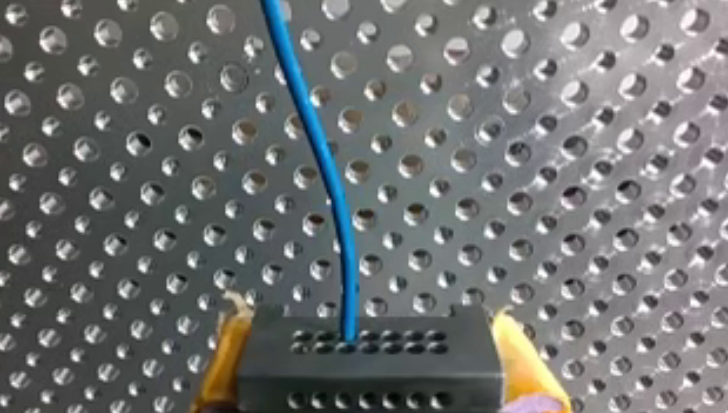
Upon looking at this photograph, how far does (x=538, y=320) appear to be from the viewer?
294 mm

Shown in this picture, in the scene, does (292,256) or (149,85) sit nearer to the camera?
(149,85)

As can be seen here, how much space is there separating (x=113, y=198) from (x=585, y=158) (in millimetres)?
181

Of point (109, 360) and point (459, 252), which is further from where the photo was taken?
point (109, 360)

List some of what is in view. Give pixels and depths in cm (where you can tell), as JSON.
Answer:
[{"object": "black connector", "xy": [369, 367], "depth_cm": 10.4}, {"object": "blue cable", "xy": [318, 153]}]

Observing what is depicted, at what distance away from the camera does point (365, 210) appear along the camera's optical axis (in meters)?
0.281

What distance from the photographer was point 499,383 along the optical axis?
104 mm

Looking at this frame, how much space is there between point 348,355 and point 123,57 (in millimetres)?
185

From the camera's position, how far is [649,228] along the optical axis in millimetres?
277

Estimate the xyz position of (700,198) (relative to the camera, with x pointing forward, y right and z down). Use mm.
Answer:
(272, 128, -3)

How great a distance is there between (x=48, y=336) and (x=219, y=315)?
0.077 m

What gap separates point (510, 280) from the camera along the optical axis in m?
0.287

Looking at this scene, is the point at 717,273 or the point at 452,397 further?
the point at 717,273

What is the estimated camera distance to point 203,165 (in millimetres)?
269

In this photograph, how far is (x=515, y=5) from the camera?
24.5 cm

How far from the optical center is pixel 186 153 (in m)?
0.267

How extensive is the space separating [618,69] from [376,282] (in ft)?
0.397

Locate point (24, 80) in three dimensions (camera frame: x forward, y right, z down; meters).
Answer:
(0.257, -0.122, -0.045)
